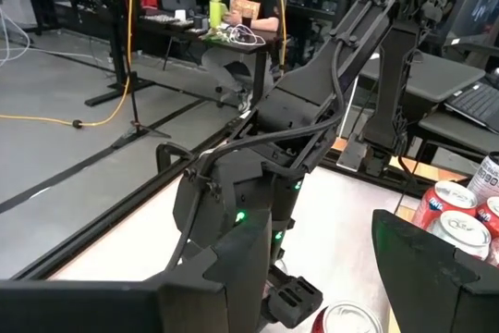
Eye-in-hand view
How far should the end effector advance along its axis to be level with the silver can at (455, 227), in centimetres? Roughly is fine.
Estimated 19 centimetres.

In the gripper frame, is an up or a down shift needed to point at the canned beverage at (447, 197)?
Shift down.

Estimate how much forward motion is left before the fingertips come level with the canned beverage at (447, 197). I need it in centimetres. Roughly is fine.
25 centimetres ahead.

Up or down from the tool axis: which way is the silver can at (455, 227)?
Move down.

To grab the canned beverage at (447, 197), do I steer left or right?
Pretty sure it's right.

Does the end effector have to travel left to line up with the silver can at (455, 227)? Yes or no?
no

